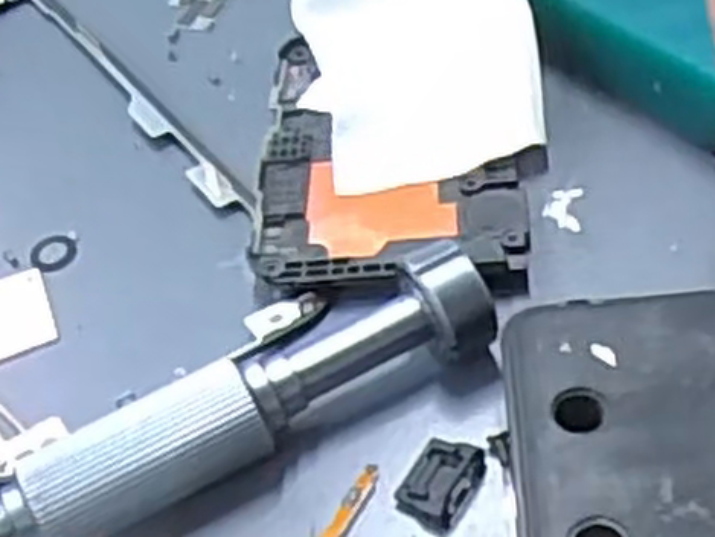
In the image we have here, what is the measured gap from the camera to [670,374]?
0.154 meters

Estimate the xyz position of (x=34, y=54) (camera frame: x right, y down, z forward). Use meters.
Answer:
(-0.073, -0.049, 0.261)

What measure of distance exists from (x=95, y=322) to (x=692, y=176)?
0.351 feet

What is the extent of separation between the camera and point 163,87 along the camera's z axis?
0.796ft

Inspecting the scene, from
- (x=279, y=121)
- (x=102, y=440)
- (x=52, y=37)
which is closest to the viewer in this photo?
(x=102, y=440)

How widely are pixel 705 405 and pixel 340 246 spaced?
0.236 ft

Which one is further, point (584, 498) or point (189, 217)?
point (189, 217)

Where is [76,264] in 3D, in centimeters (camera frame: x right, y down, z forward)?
(-5.2, -0.1, 21.1)

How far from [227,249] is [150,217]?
2.0 cm

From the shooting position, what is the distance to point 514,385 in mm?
157

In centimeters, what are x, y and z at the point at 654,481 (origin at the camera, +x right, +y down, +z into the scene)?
(3.7, 2.7, 14.4)

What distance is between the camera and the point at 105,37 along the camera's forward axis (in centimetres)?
25.9

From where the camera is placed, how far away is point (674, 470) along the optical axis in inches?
5.68

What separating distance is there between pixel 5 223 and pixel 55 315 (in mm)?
28

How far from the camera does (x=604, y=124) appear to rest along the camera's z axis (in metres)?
0.213

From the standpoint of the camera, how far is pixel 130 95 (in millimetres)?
240

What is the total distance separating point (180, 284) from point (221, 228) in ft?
0.045

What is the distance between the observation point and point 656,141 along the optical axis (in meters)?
0.208

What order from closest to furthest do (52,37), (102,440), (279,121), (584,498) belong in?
(584,498) → (102,440) → (279,121) → (52,37)

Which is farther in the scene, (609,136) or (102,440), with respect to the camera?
(609,136)

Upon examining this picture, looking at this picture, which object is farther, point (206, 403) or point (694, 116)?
point (694, 116)

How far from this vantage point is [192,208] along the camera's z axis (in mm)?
215

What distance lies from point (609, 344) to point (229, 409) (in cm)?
5.5
